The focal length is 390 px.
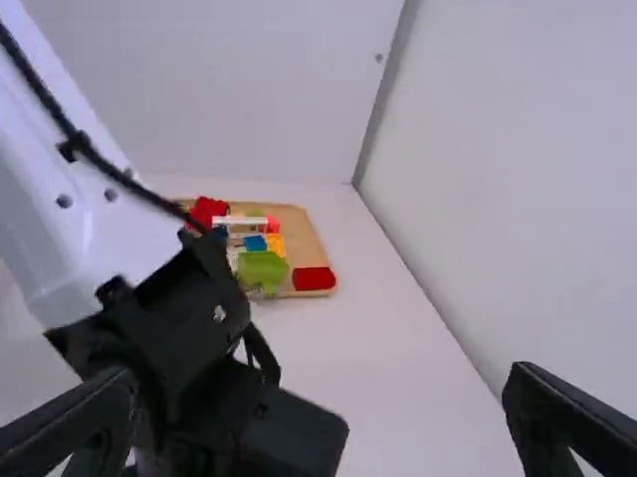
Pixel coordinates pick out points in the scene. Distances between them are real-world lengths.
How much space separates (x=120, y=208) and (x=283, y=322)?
43.0 centimetres

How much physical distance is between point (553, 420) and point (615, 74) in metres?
0.514

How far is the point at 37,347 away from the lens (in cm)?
45.7

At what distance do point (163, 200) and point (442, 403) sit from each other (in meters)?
0.474

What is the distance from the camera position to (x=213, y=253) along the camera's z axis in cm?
20.1

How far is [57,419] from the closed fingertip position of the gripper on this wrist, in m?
0.054

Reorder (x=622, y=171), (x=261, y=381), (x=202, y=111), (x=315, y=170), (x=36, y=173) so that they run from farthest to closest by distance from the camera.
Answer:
1. (x=315, y=170)
2. (x=202, y=111)
3. (x=622, y=171)
4. (x=261, y=381)
5. (x=36, y=173)

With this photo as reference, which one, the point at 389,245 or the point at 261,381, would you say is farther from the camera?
the point at 389,245

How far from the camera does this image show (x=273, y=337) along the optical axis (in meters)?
0.549

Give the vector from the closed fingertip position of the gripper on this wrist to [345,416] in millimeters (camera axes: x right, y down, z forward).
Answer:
(31, 177, 379)

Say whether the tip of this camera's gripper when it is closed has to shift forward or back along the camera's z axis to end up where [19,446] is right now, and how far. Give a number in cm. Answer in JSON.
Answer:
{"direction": "back", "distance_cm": 3.3}

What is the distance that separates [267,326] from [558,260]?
398 mm

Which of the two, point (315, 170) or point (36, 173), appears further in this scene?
point (315, 170)

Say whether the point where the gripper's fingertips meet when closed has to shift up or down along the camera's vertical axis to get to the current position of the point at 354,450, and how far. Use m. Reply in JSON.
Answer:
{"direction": "down", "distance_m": 0.202}

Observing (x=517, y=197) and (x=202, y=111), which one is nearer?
(x=517, y=197)

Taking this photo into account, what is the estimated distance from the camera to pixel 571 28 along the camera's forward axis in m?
0.485

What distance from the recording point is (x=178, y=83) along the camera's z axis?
2.489 ft

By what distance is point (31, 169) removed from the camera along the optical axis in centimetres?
14.3

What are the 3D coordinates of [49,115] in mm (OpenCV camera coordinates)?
(-107, -51, 153)

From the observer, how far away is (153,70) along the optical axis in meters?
0.733

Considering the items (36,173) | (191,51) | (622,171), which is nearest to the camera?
(36,173)

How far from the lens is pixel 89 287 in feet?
0.496

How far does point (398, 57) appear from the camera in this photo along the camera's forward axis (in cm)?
85.5

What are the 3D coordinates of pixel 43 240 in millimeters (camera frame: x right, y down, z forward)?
(-107, -1, 150)

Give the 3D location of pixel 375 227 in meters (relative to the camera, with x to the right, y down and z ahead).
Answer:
(0.123, -0.035, 0.860)

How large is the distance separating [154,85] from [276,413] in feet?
2.412
